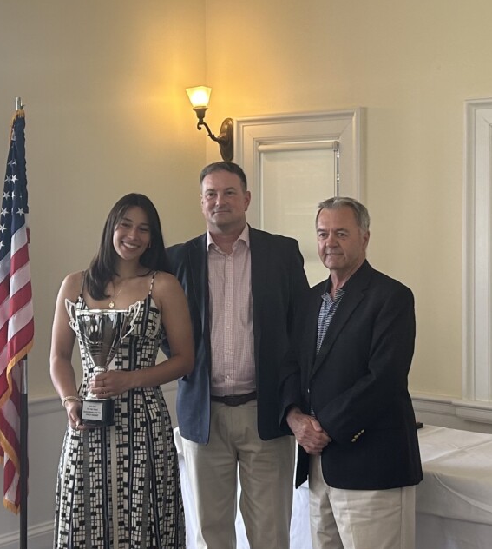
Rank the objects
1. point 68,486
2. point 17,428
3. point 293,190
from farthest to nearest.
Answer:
1. point 293,190
2. point 17,428
3. point 68,486

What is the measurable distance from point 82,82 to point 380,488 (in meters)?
3.06

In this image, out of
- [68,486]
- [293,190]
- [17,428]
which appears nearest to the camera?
[68,486]

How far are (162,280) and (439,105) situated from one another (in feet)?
7.41

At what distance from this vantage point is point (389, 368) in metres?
3.20

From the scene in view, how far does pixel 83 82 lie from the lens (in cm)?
532

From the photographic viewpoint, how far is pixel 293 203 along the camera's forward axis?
18.9 feet

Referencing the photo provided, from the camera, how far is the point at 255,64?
5814mm

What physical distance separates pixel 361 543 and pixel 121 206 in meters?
1.43

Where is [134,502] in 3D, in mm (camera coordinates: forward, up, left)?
(3350, -792, 386)

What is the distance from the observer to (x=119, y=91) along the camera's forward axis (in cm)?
553

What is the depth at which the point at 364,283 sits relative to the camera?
3.34 meters

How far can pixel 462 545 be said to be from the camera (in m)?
3.40

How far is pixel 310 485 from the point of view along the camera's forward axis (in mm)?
3487

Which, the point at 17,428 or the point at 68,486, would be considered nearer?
the point at 68,486

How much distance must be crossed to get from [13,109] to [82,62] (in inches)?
21.7

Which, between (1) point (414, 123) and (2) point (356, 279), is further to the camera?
(1) point (414, 123)

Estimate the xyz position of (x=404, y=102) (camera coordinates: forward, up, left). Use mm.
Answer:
(5230, 917, -850)

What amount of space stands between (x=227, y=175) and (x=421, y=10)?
6.90 ft

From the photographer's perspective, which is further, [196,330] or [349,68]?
[349,68]

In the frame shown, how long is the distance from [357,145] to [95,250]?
1.56 m

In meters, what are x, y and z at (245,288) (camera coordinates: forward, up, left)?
(3.70, -0.05, 0.00)

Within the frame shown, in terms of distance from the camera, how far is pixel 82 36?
5.31 m
